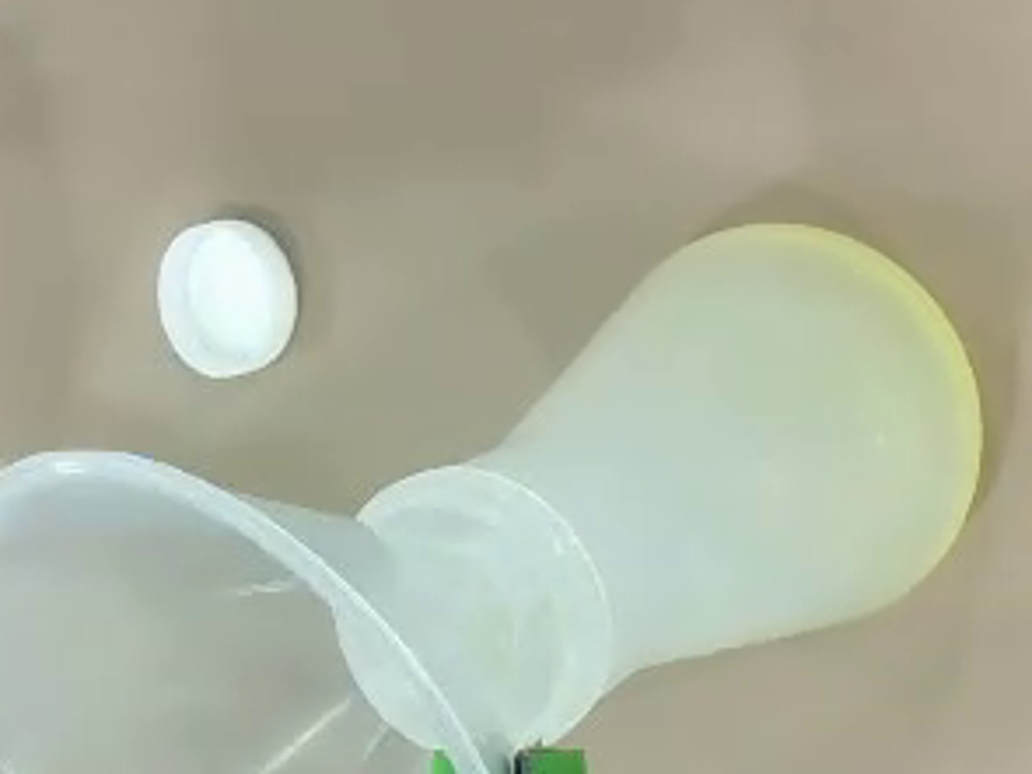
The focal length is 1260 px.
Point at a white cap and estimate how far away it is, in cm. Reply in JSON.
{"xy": [225, 271], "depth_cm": 41.6}
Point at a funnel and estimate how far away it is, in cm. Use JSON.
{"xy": [218, 688], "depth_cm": 18.6}
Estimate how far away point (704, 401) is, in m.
0.235
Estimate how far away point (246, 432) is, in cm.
44.2
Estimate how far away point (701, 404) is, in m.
0.233
